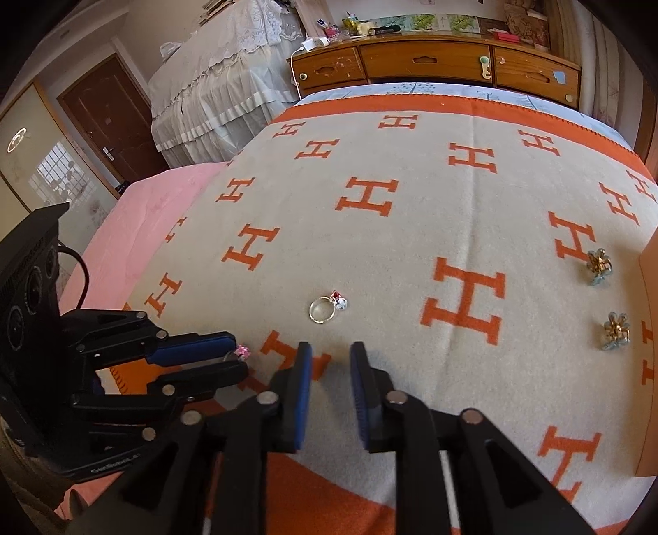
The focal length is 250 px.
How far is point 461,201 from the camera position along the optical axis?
0.533ft

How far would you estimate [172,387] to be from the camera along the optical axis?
10.3 cm

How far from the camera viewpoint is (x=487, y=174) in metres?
0.169

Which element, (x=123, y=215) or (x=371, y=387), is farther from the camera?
(x=123, y=215)

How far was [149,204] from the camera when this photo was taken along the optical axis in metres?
0.802

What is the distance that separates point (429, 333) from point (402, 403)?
0.192 feet

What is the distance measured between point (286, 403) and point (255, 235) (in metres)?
0.168

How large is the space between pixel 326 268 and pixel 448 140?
0.615 feet

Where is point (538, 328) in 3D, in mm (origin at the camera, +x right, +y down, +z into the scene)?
(115, 25, 101)

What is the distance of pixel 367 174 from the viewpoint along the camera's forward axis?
210 mm

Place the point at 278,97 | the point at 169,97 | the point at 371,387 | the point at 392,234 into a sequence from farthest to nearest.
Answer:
the point at 169,97 > the point at 278,97 > the point at 392,234 > the point at 371,387

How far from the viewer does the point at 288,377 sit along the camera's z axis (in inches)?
3.64

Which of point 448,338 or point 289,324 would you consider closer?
point 448,338

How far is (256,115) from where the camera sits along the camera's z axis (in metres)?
1.021

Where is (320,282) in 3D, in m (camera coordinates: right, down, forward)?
(-0.006, 0.000, 0.164)

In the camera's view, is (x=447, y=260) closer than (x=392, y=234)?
Yes

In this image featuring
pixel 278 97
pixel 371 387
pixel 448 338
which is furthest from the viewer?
pixel 278 97

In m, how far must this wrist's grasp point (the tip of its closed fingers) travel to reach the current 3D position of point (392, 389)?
0.050

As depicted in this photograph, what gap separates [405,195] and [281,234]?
10.5cm

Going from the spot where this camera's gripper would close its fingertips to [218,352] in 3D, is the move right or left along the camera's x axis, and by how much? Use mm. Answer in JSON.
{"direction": "left", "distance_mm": 71}

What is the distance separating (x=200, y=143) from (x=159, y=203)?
89.1 centimetres

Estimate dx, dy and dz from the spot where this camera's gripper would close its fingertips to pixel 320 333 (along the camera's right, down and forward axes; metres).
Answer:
(-0.007, -0.007, 0.016)

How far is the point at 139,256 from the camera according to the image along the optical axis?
598 mm

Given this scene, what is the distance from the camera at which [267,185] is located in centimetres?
25.5

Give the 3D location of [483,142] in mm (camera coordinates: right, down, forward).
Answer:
(157, -144, 192)

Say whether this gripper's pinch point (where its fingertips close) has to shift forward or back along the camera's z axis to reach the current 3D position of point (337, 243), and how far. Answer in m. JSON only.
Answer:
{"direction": "forward", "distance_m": 0.048}

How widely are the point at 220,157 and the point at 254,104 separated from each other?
54.8 centimetres
